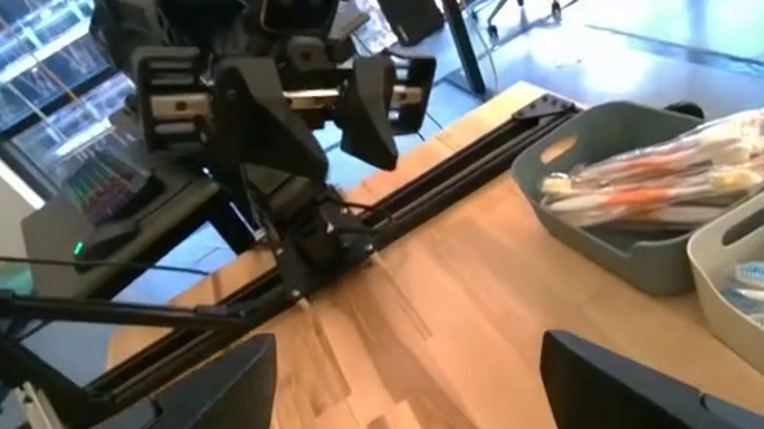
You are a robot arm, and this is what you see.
[request] Current distance from fingertips to the toothbrush at 758,273? (Unit: centimeters)
[reply] 36.5 cm.
